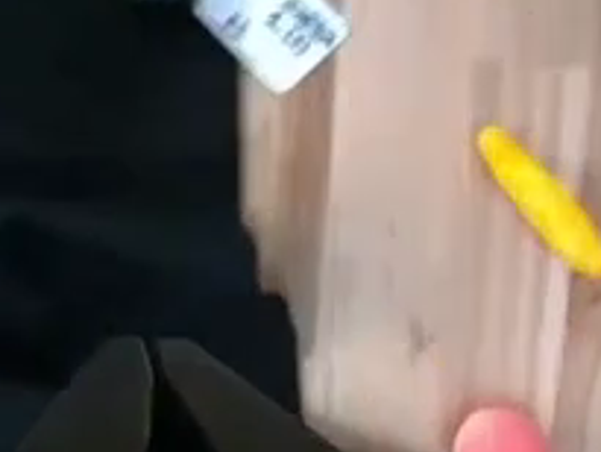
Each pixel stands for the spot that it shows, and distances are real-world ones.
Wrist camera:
point-to-point distance the spot at (587,186)–the spot at (194,400): 0.307 m.
point-to-point distance the spot at (321,192)–the spot at (42,362): 0.123 m.
point-to-point distance the spot at (230,253)–the spot at (256,92): 0.072 m.
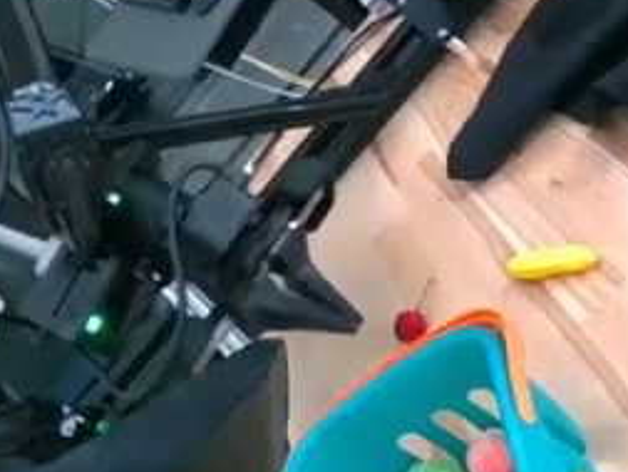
point-to-point distance the spot at (611,351)–the spot at (559,217): 0.111 m.
point-to-point distance the spot at (251,354)–the spot at (524,43): 0.560 m.
point-to-point distance the spot at (165,85)–the spot at (378,381): 0.821 m.
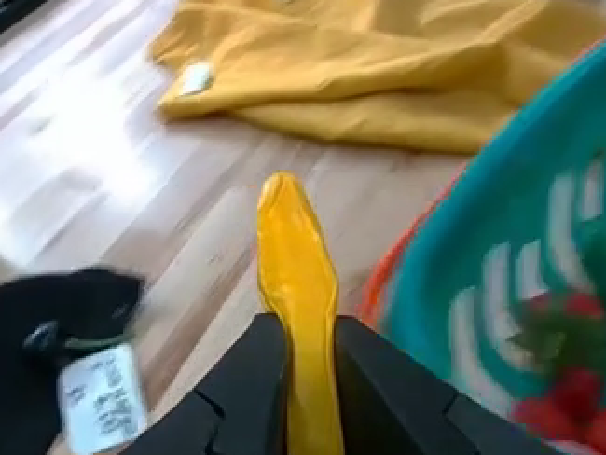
point-to-point distance the spot at (215,398)–the spot at (55,215): 0.348 m.
point-to-point distance the spot at (239,107)–the spot at (81,450): 0.252 m.
point-to-point distance the spot at (267,450)–the spot at (276,109): 0.362 m.
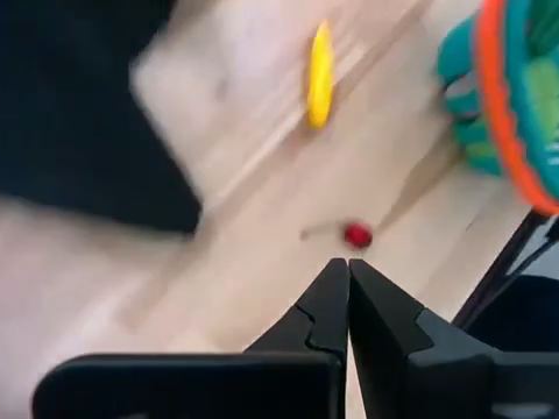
point-to-point distance the spot at (224,105)–the spot at (301,241): 0.107 m.
point-to-point distance the spot at (216,156)–the spot at (149,228): 0.062 m.
point-to-point distance the spot at (16,318)–the spot at (311,191): 0.190 m.
